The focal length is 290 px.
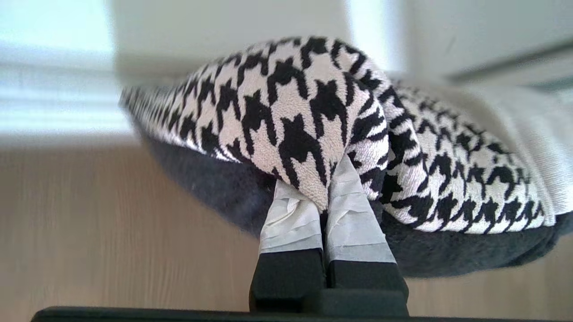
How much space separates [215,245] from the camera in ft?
1.78

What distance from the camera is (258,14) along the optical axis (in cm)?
38.6

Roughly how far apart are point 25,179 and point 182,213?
22.5 centimetres

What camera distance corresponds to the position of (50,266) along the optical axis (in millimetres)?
422

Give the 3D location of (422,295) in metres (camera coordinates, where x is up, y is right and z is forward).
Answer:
(-0.212, 0.220, 0.470)

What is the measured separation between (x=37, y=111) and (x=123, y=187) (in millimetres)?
155

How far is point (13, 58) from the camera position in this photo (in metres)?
0.36

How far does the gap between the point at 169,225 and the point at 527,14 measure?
0.70m

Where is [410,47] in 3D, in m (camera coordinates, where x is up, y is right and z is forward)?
(0.284, 0.297, 0.699)

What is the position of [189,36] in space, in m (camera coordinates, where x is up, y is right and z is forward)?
(0.173, -0.131, 0.391)

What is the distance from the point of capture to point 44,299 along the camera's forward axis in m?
0.41

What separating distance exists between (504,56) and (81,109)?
0.69m

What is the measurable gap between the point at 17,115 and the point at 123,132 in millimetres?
126

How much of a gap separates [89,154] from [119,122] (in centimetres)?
6.8

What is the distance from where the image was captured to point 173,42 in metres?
0.42

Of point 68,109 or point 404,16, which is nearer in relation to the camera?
point 68,109

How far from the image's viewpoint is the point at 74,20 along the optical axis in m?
0.40

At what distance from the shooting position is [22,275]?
1.332 feet

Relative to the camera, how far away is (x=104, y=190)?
1.518ft

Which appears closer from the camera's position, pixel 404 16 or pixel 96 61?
pixel 96 61
